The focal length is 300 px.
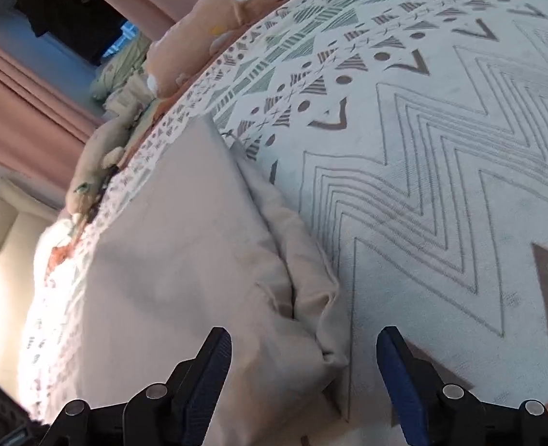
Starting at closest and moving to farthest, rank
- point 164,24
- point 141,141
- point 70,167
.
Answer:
point 141,141 < point 164,24 < point 70,167

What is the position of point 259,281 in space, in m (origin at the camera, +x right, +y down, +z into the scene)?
(-0.007, 0.028, 0.143)

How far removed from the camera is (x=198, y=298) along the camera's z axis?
0.553 feet

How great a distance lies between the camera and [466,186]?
122mm

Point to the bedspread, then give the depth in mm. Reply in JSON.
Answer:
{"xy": [466, 176], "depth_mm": 124}

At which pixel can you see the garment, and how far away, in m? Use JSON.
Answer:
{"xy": [182, 273], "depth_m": 0.191}

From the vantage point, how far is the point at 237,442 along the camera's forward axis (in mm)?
107

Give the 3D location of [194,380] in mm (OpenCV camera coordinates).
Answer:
(-25, 46, 79)

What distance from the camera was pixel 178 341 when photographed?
0.16 meters

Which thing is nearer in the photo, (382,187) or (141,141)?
(382,187)

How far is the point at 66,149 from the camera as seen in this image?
1445 mm

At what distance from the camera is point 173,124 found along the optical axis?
2.156 ft

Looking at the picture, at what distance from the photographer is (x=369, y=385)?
10.7 cm

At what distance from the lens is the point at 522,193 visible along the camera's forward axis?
0.332ft

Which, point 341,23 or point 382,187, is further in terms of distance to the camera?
point 341,23

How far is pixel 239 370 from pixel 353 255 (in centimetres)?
7.7

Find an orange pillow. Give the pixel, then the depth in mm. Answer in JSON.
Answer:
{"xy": [229, 11], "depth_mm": 800}

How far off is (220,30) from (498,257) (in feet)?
3.35

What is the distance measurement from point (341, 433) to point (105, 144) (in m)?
1.48

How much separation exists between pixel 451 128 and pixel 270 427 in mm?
180
